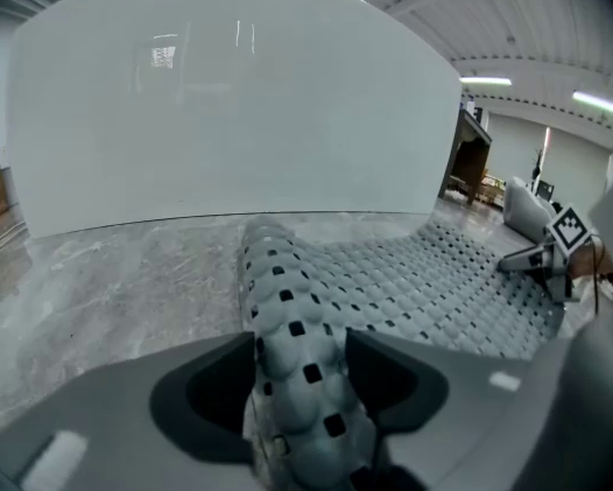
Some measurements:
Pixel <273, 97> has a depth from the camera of 273 millimetres.
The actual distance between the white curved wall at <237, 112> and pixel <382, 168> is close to 384 millimetres.
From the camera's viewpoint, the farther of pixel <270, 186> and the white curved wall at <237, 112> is pixel <270, 186>.
